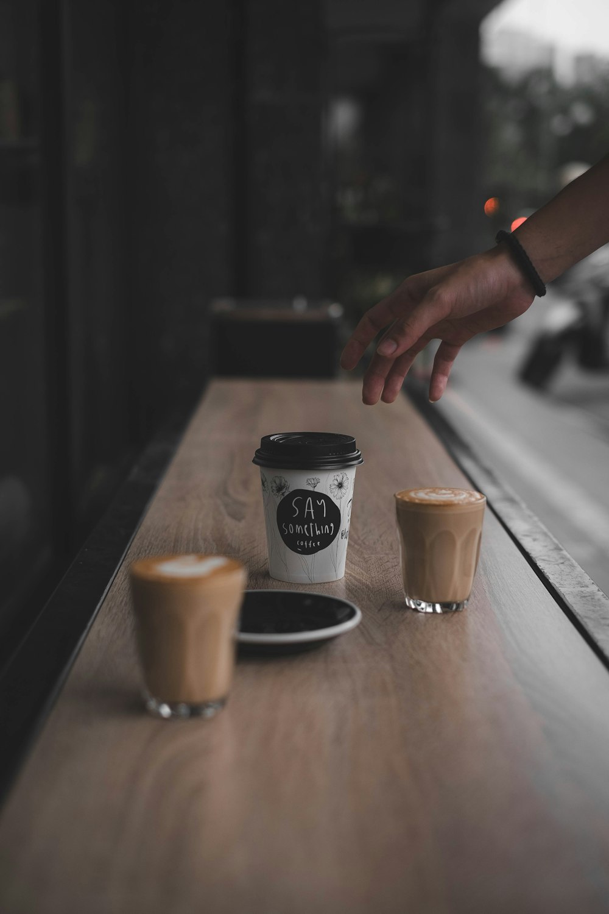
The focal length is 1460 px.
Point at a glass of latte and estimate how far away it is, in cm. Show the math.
Pixel: (187, 630)
Edge pixels: (186, 716), (189, 556)
Size in pixels = √((189 − 186)² + (716 − 556)²) = 160 px
Physical size ≈ 9.8 cm
Depth = focal length × physical size ÷ size in pixels = 1460 × 9.8 ÷ 160 = 89.4 cm
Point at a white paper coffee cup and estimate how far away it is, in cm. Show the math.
Pixel: (307, 504)
Edge pixels: (307, 582), (309, 432)
Size in pixels = √((309 − 307)² + (582 − 432)²) = 150 px
Physical size ≈ 11.6 cm
Depth = focal length × physical size ÷ size in pixels = 1460 × 11.6 ÷ 150 = 112.9 cm
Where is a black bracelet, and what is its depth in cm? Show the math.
Pixel: (522, 261)
Edge pixels: (501, 228), (544, 294)
Size in pixels = √((544 − 501)² + (294 − 228)²) = 79 px
Physical size ≈ 6.6 cm
Depth = focal length × physical size ÷ size in pixels = 1460 × 6.6 ÷ 79 = 122.0 cm
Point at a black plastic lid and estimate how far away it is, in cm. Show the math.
Pixel: (307, 451)
Edge pixels: (257, 451), (360, 451)
Size in pixels = 360 − 257 = 103 px
Physical size ≈ 8.0 cm
Depth = focal length × physical size ÷ size in pixels = 1460 × 8.0 ÷ 103 = 113.4 cm
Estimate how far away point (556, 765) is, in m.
0.872
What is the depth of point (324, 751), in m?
0.883
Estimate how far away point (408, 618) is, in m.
1.079
